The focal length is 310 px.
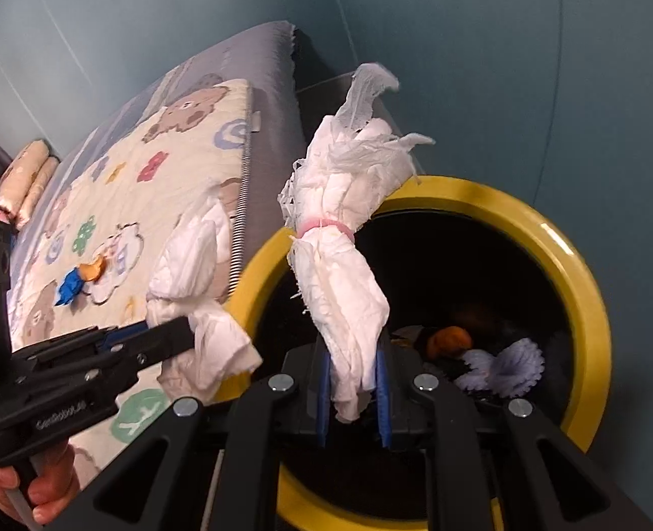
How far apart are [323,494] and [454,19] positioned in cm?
57.0

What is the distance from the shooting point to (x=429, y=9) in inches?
14.94

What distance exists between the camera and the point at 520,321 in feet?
0.770

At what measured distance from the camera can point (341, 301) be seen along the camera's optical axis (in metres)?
0.104

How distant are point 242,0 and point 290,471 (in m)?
1.749

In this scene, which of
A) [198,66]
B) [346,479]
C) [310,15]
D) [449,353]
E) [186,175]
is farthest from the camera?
[310,15]

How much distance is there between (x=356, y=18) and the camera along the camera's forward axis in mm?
983

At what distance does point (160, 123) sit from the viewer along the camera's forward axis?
23.58 inches

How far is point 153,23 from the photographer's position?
1.055m

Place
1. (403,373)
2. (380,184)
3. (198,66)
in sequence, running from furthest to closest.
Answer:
(198,66) > (380,184) > (403,373)

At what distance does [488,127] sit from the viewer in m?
0.392

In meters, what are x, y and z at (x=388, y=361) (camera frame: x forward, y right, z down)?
(0.089, 0.018, 0.029)

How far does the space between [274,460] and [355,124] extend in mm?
133

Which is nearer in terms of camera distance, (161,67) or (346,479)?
(346,479)

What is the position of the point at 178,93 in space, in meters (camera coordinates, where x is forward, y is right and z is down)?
(0.894, -0.545, -0.599)

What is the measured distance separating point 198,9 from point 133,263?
150.1cm

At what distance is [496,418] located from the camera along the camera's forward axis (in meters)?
0.067

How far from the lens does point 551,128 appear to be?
24.1cm

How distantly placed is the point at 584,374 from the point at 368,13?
1118 millimetres

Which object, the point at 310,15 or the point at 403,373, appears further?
the point at 310,15

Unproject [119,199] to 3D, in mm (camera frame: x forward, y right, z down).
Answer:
(505, -414, -120)

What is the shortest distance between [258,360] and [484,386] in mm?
237

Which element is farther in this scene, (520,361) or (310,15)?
(310,15)
